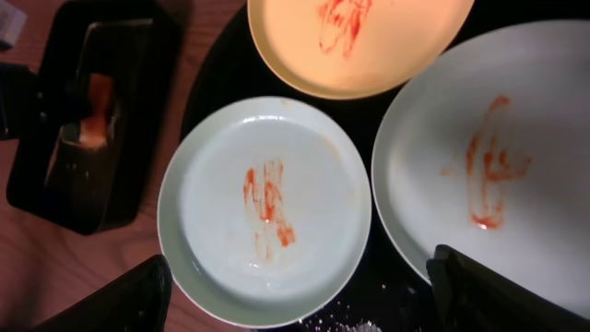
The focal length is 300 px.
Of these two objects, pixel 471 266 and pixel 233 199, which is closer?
pixel 471 266

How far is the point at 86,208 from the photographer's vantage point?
14.20 inches

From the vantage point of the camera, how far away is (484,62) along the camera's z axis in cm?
20.4

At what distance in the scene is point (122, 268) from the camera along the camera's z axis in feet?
1.08

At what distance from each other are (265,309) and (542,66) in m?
0.26

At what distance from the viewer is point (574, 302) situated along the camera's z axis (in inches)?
6.79

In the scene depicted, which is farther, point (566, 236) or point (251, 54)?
point (251, 54)

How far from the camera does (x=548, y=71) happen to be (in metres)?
0.19

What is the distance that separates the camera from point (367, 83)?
9.53 inches

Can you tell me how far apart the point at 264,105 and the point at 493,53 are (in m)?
0.17

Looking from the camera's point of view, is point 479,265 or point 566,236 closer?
point 479,265

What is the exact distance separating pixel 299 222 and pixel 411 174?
0.09m

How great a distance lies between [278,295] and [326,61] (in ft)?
0.65

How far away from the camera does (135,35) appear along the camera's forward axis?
37.1 centimetres

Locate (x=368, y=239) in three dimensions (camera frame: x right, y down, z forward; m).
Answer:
(0.058, 0.057, 0.230)

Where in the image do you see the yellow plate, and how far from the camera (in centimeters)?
[359,41], 24.9 centimeters

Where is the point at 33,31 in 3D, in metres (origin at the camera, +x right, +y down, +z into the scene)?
(-0.406, -0.209, 0.465)

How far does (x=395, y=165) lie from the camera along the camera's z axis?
0.22m
